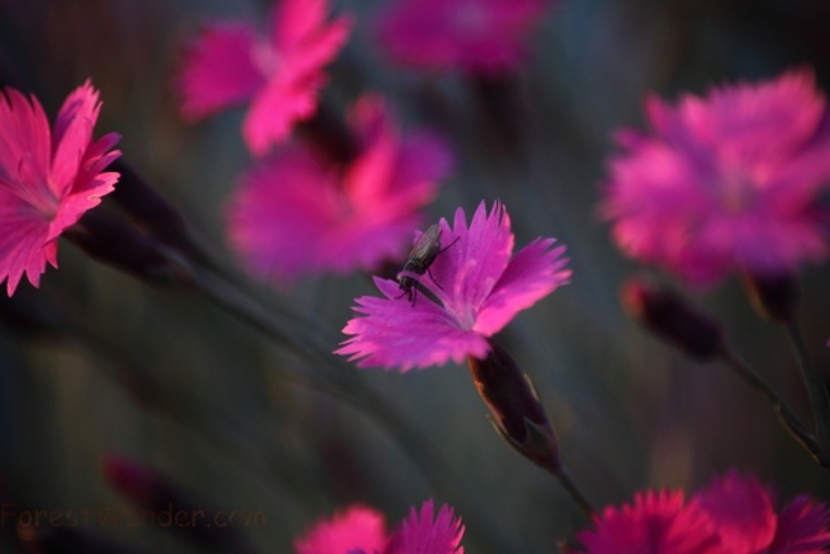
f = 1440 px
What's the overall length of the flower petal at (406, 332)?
Roughly 13 mm.
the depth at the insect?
Roughly 136 mm.
